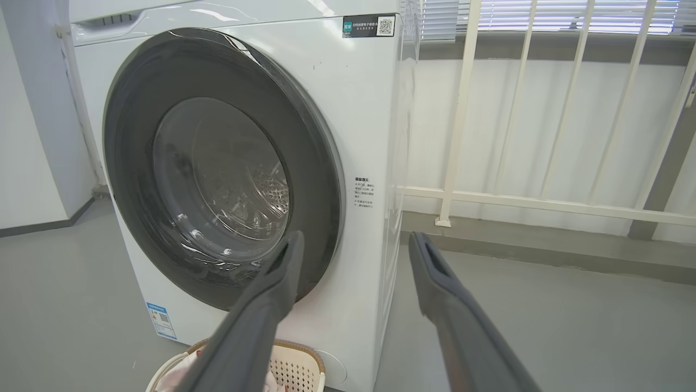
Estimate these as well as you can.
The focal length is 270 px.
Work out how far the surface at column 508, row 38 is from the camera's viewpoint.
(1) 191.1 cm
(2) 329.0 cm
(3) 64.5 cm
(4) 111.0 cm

4

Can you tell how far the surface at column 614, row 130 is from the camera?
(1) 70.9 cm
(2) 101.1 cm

2

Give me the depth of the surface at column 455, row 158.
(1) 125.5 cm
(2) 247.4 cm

1

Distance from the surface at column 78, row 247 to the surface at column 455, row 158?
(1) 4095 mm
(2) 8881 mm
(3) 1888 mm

3

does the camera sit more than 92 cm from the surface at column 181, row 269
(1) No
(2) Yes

1

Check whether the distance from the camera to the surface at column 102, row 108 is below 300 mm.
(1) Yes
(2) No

2

